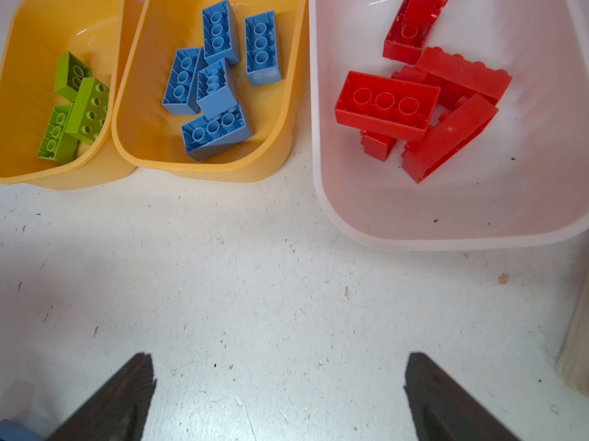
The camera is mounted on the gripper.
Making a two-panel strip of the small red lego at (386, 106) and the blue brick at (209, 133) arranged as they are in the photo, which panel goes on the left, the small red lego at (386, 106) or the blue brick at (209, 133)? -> The blue brick.
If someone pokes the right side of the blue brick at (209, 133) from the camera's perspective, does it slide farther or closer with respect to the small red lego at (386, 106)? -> Farther.
